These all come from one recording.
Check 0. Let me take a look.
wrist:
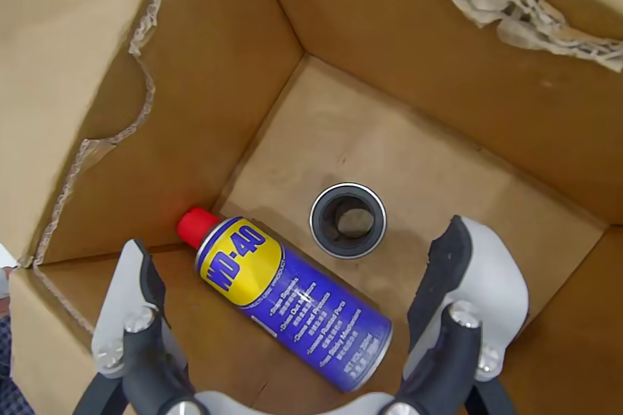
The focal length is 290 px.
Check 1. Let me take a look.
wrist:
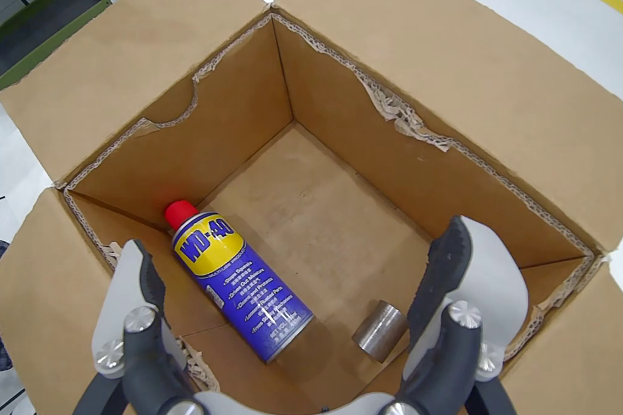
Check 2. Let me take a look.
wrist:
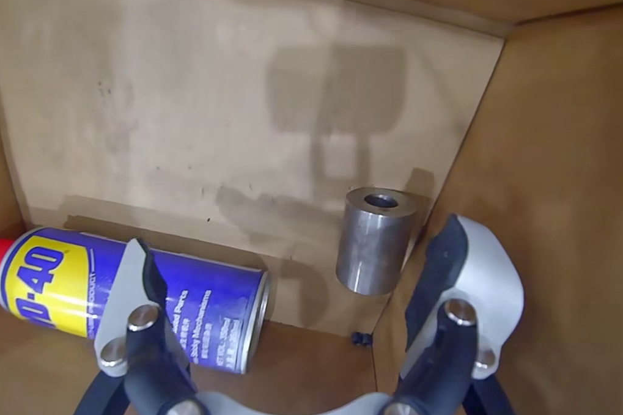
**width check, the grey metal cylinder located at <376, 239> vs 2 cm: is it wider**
yes

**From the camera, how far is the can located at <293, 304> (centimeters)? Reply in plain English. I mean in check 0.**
The camera is 21.1 cm from the can located at <293, 304>.

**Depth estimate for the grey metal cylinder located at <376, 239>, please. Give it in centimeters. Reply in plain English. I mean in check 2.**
Maybe 15.1 cm.

